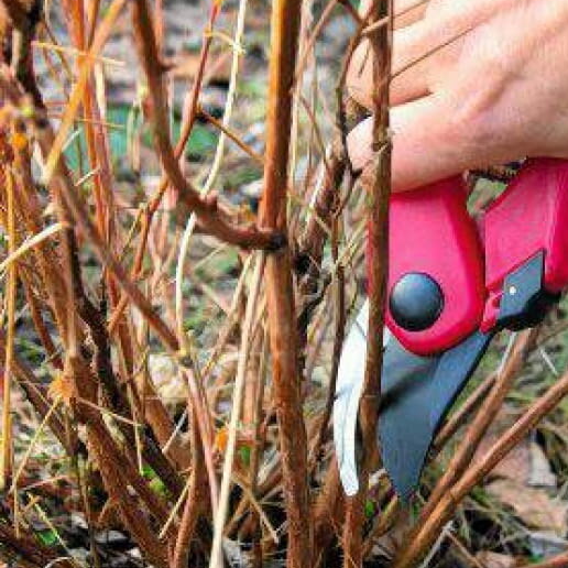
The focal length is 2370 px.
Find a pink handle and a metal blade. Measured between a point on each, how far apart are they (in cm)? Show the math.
Pink handle: at (437, 208), depth ≈ 72.2 cm
Metal blade: at (350, 401), depth ≈ 73.1 cm
Difference in the image plane ≈ 6.5 cm
Depth difference = 73.1 − 72.2 = 0.9 cm
Straight-line distance = √(difference in the image plane² + depth difference²) = √(6.5² + 0.9²) = 6.6 cm
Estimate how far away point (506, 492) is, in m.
0.904
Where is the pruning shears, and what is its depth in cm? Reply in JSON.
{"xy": [459, 281], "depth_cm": 72.5}
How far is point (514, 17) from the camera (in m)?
0.671
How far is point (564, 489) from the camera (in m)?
0.918
